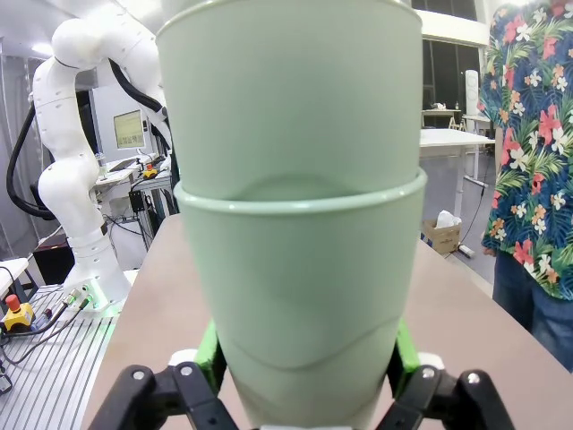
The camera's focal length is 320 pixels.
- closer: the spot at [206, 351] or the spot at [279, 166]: the spot at [279, 166]
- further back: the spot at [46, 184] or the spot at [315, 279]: the spot at [46, 184]
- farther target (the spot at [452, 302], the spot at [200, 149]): the spot at [452, 302]
